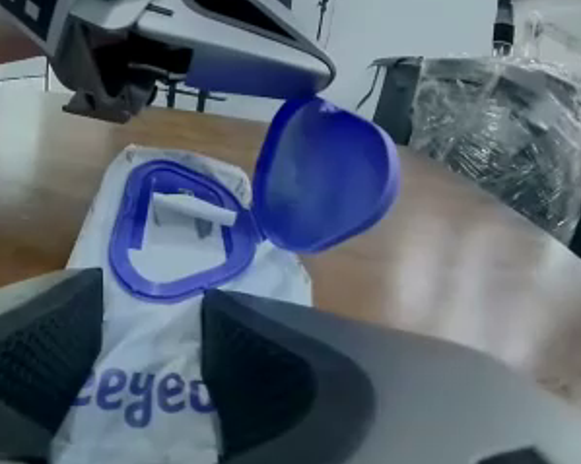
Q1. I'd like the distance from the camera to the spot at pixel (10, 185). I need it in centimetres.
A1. approximately 15.4 centimetres

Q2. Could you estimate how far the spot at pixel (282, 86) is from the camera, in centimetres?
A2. approximately 14.7 centimetres

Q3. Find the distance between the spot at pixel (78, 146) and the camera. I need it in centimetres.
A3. approximately 25.1 centimetres

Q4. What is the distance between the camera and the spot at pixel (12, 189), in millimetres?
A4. approximately 151 millimetres

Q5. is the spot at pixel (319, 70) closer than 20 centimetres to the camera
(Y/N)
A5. Y

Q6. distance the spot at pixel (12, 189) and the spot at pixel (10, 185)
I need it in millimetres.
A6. approximately 9 millimetres

